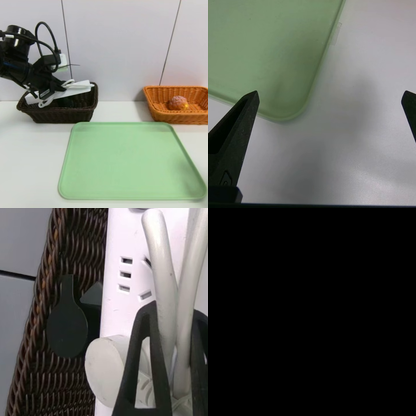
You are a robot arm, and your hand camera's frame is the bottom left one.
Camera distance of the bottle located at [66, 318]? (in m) Somewhere near 0.181 metres.
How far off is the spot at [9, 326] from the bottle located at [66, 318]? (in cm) They're about 9.5 centimetres apart.
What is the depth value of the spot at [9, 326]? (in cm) The camera is 25.9 centimetres from the spot at [9, 326].
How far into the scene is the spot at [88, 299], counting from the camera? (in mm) 210 millimetres.
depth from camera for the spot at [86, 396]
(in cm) I'd estimate 32.2 centimetres.
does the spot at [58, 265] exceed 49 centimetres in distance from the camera no
